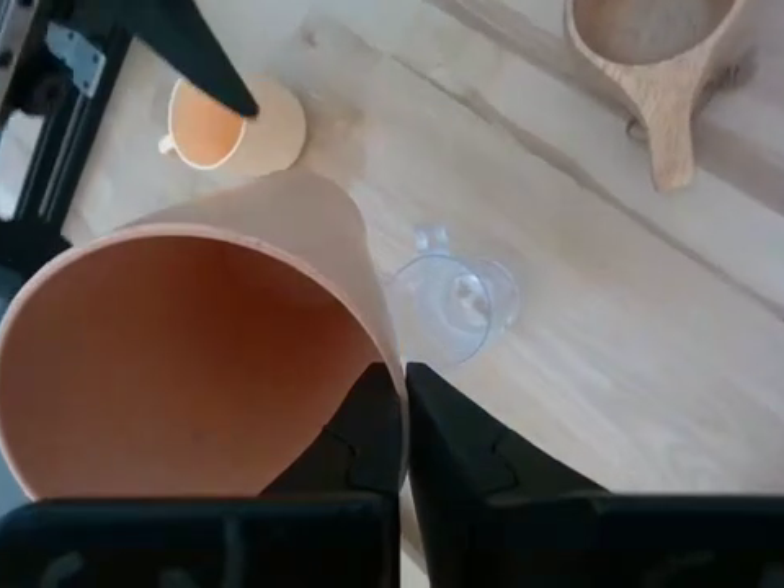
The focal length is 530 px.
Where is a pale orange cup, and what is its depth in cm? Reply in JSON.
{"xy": [247, 152], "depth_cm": 41.2}
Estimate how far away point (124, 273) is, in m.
0.126
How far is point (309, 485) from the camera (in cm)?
6.0
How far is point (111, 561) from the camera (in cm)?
3.6
